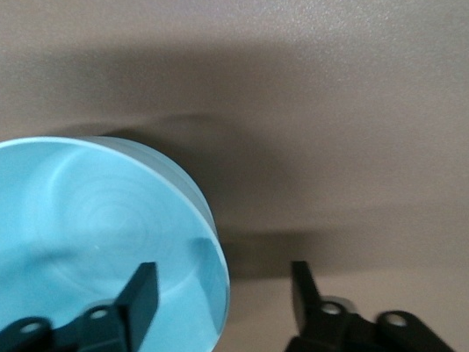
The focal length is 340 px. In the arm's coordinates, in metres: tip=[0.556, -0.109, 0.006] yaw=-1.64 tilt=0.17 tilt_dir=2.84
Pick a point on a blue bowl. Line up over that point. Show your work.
Blue bowl: pixel (88, 245)
Where the gripper would land: (224, 281)
Gap right in the picture ≈ -0.073 m
Gap up in the picture ≈ 0.010 m
Picture right, in the arm's axes = (cos(yaw), sin(yaw)) = (cos(-1.64), sin(-1.64)) = (-0.069, -0.998)
Picture up, in the arm's axes = (-sin(yaw), cos(yaw)) = (0.998, -0.069)
Move = gap right * picture right + gap up * picture up = -0.073 * (-0.069, -0.998) + 0.010 * (0.998, -0.069) = (0.015, 0.072) m
Target = tip + move = (0.556, -0.109) + (0.015, 0.072) = (0.571, -0.037) m
Distance to move = sqrt(0.015^2 + 0.072^2) = 0.074 m
Lined up before the move (within 0.02 m)? 0.074 >= 0.02, so no
